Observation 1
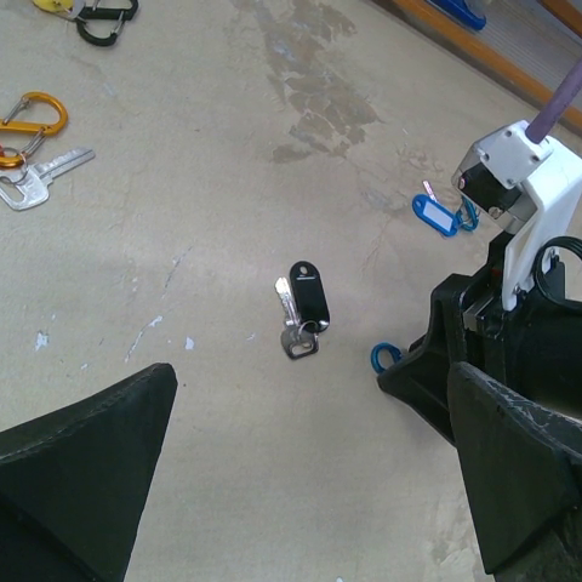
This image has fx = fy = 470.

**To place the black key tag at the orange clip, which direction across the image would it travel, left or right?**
left

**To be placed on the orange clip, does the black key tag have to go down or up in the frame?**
up

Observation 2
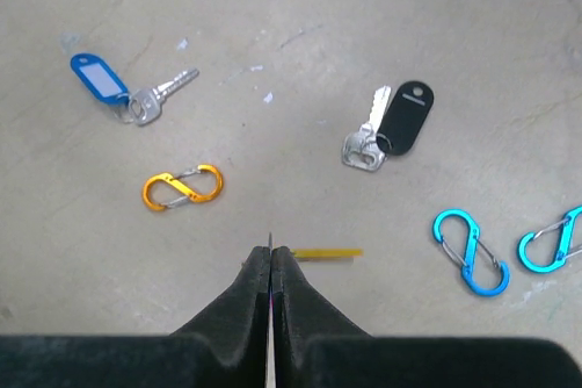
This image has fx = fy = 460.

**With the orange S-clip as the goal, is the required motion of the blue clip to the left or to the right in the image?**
left

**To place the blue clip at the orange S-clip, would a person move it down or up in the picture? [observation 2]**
up

